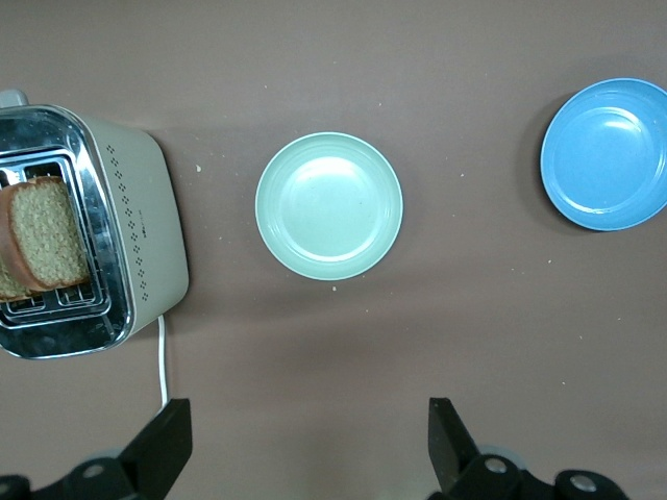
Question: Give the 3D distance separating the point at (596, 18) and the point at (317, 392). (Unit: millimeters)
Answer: 643mm.

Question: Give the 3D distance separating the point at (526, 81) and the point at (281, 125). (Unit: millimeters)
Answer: 334mm.

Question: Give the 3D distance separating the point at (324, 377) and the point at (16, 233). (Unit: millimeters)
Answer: 421mm.

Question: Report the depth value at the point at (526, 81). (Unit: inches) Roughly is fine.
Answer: 21in.

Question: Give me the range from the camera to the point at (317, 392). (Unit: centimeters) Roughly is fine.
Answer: 61cm.

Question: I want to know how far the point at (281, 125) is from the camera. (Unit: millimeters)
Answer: 550mm.

